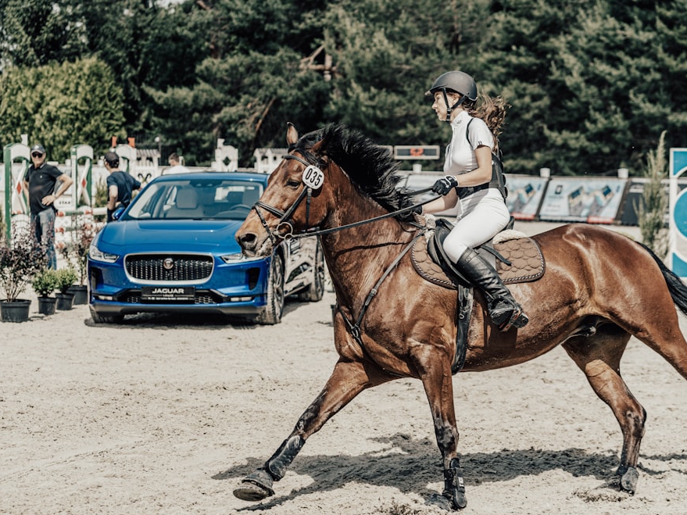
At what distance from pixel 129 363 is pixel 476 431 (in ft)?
13.3

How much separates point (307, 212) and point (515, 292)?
4.41 feet

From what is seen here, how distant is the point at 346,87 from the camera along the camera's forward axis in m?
50.0

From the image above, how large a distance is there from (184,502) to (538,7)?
45647 mm

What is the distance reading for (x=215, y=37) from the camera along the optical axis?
54.1 m

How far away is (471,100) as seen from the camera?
5752 millimetres

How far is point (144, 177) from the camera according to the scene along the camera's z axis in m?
23.1

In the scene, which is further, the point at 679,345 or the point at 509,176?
the point at 509,176

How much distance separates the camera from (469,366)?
5854mm

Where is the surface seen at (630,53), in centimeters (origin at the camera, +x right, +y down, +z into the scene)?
(1304, -928, 4417)

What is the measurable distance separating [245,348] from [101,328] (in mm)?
2221

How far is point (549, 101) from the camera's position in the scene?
1870 inches

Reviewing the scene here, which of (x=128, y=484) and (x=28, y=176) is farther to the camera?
(x=28, y=176)

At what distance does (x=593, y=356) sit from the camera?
633 centimetres

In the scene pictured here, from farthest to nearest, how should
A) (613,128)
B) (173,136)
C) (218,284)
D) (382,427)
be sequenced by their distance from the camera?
1. (173,136)
2. (613,128)
3. (218,284)
4. (382,427)

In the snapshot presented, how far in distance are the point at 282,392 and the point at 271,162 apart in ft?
78.2

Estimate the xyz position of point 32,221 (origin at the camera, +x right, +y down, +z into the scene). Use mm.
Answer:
(-5000, -578, 15493)

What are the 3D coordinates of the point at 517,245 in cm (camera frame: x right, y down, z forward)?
(108, -7, 600)

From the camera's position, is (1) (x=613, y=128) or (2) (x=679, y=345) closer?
(2) (x=679, y=345)

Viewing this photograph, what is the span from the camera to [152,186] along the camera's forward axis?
43.4 feet

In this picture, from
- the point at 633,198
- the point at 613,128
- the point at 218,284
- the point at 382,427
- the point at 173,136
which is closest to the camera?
the point at 382,427

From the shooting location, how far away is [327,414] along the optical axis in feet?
18.2

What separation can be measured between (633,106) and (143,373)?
1491 inches
